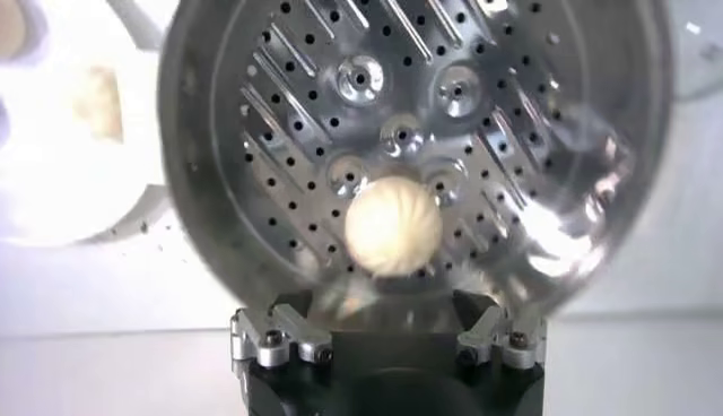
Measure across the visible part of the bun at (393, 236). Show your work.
True size ≈ 7.6 cm
Endpoints: (393, 176), (393, 276)
Size in pixels = 276 - 176 = 100 px
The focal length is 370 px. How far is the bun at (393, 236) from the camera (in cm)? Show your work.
Depth = focal length · true size / size in pixels = 370 · 7.6 / 100 = 28.1 cm
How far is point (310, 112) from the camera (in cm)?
28.4
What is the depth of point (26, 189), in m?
0.43
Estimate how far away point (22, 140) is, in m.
0.41
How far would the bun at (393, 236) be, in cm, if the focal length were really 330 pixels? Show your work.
Depth = focal length · true size / size in pixels = 330 · 7.6 / 100 = 25.1 cm
